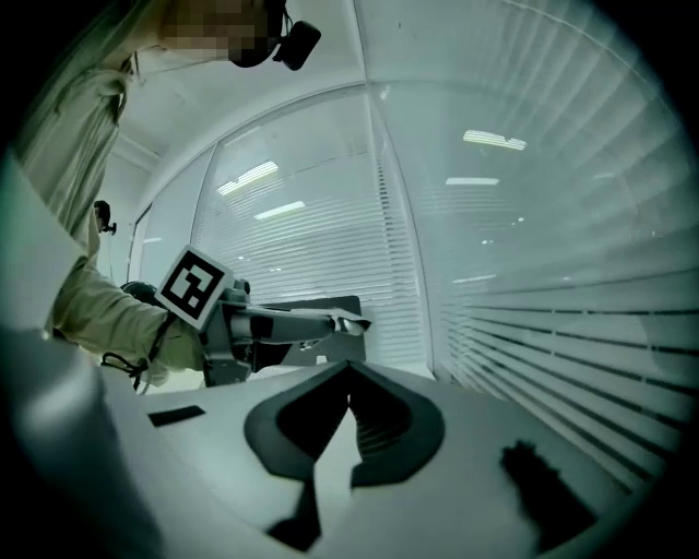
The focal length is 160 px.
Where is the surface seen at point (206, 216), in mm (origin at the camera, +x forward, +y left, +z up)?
(670, 745, 315)

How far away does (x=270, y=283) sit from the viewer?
594 millimetres

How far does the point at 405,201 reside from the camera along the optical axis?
546mm

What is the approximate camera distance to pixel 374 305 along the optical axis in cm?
55.2

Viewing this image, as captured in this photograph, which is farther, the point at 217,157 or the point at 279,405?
the point at 217,157

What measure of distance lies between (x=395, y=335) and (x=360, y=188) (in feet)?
1.807

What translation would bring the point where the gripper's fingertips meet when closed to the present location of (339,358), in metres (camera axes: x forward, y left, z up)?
(0.421, 0.032, -0.224)

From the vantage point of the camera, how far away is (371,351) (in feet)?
1.774

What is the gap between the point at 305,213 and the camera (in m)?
0.594

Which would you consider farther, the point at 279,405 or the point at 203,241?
the point at 203,241

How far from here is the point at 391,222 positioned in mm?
561

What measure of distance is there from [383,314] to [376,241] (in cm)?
25.4

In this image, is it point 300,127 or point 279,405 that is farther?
point 300,127

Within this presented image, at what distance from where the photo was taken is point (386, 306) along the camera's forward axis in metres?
0.548

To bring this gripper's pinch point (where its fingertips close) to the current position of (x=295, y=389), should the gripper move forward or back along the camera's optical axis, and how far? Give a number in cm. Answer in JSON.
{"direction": "back", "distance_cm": 4.2}

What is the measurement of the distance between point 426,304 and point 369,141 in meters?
0.700

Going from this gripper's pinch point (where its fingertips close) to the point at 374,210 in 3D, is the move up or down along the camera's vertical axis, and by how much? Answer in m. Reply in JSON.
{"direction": "up", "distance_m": 0.296}

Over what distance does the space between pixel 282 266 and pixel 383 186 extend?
48.9 centimetres

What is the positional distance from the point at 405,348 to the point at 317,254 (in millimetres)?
454

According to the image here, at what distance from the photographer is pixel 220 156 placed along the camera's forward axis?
70.1cm

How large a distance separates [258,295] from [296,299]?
0.556ft

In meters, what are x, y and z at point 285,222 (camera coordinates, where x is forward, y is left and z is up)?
(0.602, 0.253, 0.215)

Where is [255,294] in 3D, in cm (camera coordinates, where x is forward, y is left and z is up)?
(60.0, 37.8, -6.8)

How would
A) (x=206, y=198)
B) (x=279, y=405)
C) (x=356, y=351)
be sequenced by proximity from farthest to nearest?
(x=206, y=198) → (x=356, y=351) → (x=279, y=405)

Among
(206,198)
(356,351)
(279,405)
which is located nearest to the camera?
(279,405)

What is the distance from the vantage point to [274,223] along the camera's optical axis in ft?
1.994

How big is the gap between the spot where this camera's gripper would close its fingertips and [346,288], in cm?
45.5
